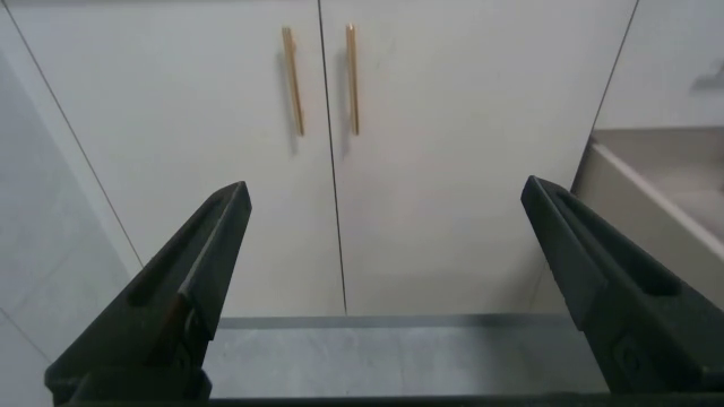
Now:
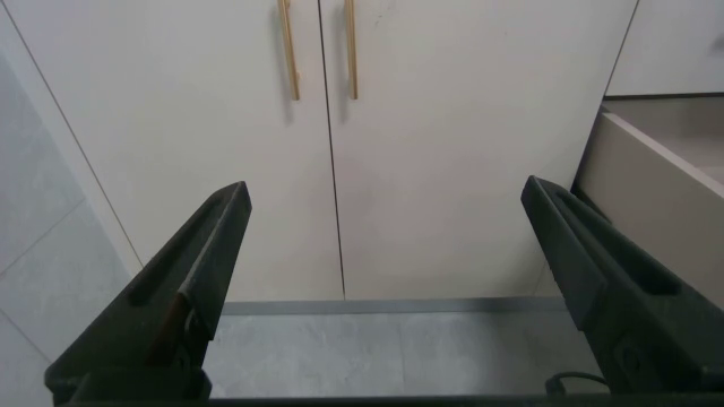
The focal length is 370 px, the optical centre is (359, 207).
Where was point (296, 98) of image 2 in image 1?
[301, 134]
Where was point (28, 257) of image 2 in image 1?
[48, 282]
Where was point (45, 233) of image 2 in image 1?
[63, 258]
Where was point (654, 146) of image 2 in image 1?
[639, 180]
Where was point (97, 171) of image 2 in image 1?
[111, 197]
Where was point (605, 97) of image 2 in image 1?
[595, 127]
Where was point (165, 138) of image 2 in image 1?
[176, 168]
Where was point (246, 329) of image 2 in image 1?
[250, 342]
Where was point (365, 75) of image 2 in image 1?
[366, 110]
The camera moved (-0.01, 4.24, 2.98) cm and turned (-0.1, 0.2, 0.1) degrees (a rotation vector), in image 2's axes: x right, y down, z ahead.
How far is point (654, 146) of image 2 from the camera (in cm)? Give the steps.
In image 1: (639, 180)
Lens distortion: small
Corrected for the turn = (639, 180) rotated by (0.1, -0.2, -0.1) degrees = (637, 179)
Parallax in y = 179 - 146 = 33 px
Pixels from centre = 179 - 207 = -28 px
Depth = (focal length · move down - pixels from centre · move ahead) / parallax = (370 · 4.24 - (-28) · 2.98) / 33 = (1568.8 - (-83.44)) / 33 = 1652.24 / 33 = 50.1 cm
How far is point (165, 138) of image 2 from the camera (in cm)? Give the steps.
In image 1: (176, 168)
Lens distortion: small
Corrected for the turn = (176, 168) rotated by (0.1, -0.2, -0.1) degrees = (174, 168)
Parallax in y = 168 - 138 = 30 px
Pixels from centre = 168 - 207 = -39 px
Depth = (focal length · move down - pixels from centre · move ahead) / parallax = (370 · 4.24 - (-39) · 2.98) / 30 = (1568.8 - (-116.22)) / 30 = 1685.02 / 30 = 56.2 cm
